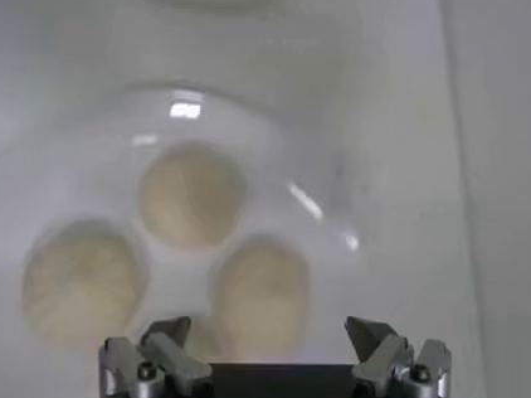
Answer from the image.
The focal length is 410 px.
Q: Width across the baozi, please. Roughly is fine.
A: 8 centimeters.
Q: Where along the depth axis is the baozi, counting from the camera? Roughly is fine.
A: 33 centimeters.
